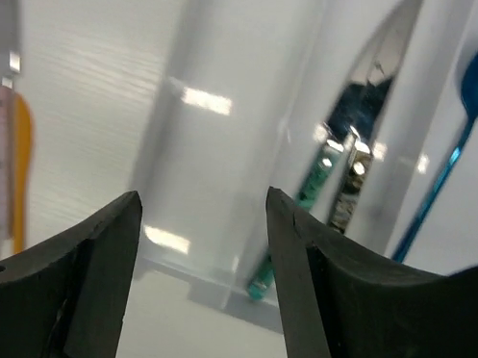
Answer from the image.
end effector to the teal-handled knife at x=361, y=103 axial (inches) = 3.8
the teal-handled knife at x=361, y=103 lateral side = right
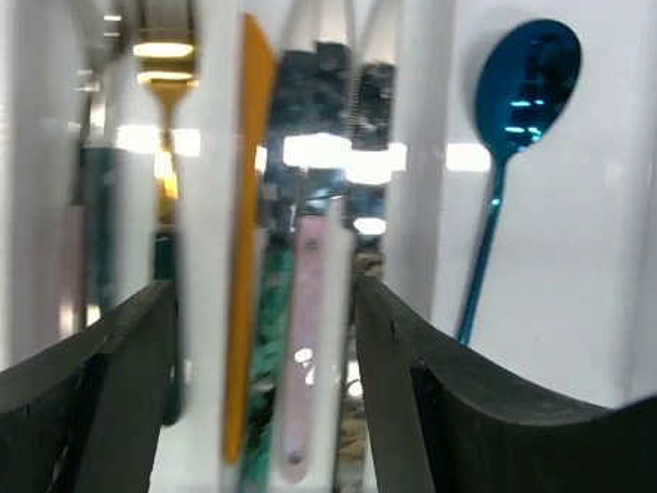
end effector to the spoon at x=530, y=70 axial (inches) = 4.2
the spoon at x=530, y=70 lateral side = right
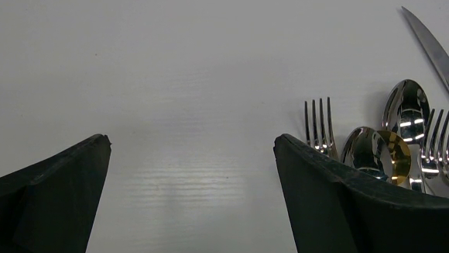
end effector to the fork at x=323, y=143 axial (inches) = 2.2
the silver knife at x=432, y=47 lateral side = right
